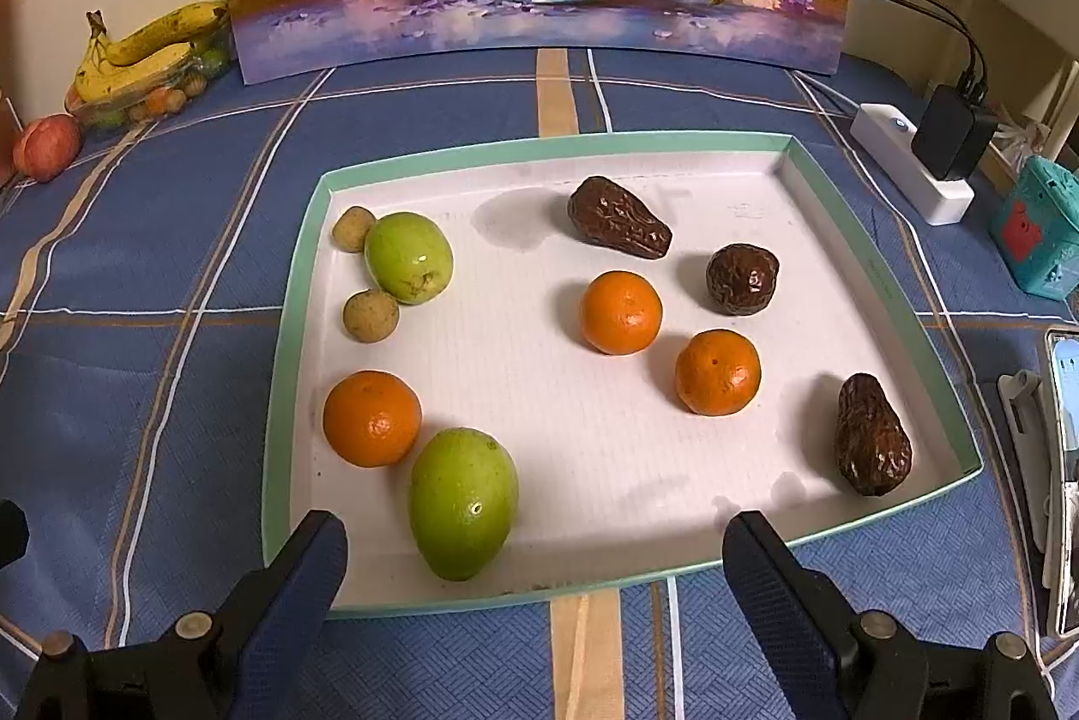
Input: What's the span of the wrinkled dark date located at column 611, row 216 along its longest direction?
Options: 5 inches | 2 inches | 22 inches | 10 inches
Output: 2 inches
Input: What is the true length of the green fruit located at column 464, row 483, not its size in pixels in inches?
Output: 2 inches.
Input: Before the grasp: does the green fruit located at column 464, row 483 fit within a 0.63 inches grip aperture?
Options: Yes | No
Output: No
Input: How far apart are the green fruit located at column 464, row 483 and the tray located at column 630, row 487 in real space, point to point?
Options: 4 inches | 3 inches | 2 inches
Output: 3 inches
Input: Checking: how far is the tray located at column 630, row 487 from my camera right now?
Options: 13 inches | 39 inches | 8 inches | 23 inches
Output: 8 inches
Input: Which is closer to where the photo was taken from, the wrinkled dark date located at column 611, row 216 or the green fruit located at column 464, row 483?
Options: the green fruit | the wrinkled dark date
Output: the green fruit
